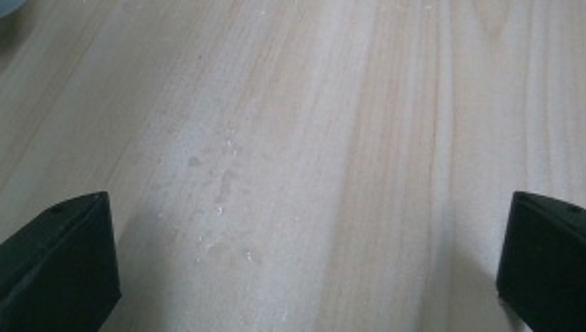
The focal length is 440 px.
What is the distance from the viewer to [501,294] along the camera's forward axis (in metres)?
0.10

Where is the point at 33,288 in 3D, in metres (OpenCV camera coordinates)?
(-0.037, 0.017, 0.060)

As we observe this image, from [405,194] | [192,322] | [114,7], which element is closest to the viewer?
[192,322]

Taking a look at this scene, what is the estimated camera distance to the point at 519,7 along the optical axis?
0.16 m

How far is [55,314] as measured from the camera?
65 mm

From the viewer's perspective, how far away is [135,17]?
14.2 centimetres

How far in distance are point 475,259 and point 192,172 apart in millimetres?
74

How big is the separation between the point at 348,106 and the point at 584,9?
94 millimetres

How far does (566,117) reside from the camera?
13.3cm

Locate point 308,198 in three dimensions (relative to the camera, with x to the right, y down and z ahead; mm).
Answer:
(4, 8, 114)

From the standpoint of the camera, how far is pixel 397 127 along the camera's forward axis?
0.417 feet

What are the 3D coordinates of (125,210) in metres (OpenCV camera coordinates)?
(-0.043, 0.011, 0.109)

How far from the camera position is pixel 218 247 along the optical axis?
0.11 metres

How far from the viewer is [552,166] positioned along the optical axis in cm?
12.4

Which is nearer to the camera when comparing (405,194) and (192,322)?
(192,322)

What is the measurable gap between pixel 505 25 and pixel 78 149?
0.14 metres

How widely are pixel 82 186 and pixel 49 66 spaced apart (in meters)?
0.04

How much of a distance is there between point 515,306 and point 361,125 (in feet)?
0.19

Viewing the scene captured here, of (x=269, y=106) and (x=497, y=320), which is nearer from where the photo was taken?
(x=497, y=320)

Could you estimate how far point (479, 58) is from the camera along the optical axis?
0.14m

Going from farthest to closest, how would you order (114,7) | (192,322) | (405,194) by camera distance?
1. (114,7)
2. (405,194)
3. (192,322)

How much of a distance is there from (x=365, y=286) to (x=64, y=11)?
0.416 ft

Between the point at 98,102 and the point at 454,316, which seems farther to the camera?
the point at 98,102
